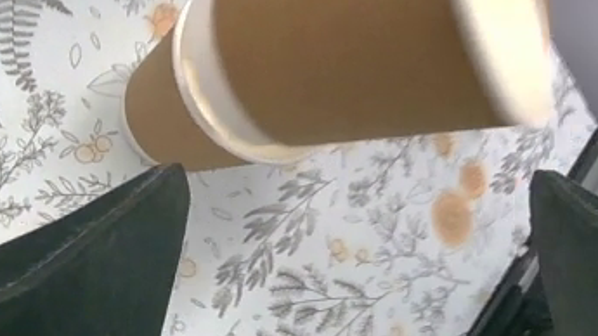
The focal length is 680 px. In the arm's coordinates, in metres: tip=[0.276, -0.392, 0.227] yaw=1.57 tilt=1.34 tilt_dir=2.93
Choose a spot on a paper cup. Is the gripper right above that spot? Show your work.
Paper cup: at (366, 26)
Going straight down, the gripper lands at: (30, 277)
Gap right in the image ≈ 0.008 m
Gap up in the image ≈ 0.044 m
Image right, in the arm's axes = (cos(yaw), sin(yaw)) = (cos(1.57), sin(1.57)) = (0.001, 1.000)
Image up, in the arm's axes = (-sin(yaw), cos(yaw)) = (-1.000, 0.001)
Move = gap right × image right + gap up × image up = 0.008 × (0.001, 1.000) + 0.044 × (-1.000, 0.001) = (-0.044, 0.008) m
Goal = tip + move = (0.276, -0.392) + (-0.044, 0.008) = (0.232, -0.384) m
Length of the move = √((-0.044)² + 0.008²) = 0.045 m
Lined up (within 0.02 m)? 0.045 ≥ 0.02, so no
